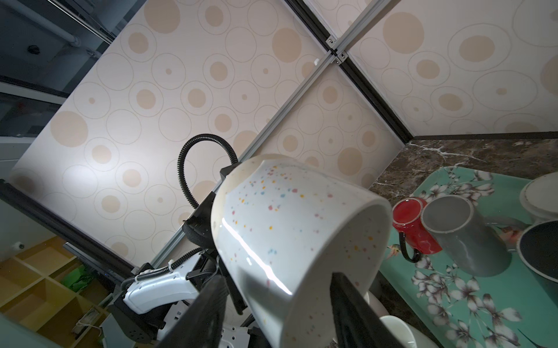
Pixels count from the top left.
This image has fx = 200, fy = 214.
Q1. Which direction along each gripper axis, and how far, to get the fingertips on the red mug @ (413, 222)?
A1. The fingertips will meet the red mug @ (413, 222) after a gripper-frame move of 10.9 inches right, 6.9 inches down and 9.7 inches forward.

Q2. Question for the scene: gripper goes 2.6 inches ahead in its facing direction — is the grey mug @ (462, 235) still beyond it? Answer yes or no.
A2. Yes

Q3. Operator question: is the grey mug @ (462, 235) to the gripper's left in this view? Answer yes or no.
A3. No

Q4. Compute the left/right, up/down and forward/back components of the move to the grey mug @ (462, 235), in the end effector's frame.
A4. The gripper should go 11.1 inches right, 5.0 inches down and 6.3 inches forward.

